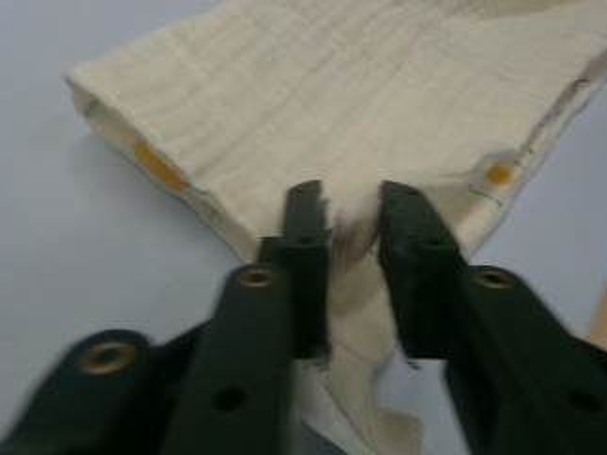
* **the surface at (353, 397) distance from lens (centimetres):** 10
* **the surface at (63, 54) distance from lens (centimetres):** 19
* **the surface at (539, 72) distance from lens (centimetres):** 19
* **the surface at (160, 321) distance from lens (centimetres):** 12
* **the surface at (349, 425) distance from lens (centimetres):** 9
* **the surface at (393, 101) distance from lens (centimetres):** 18
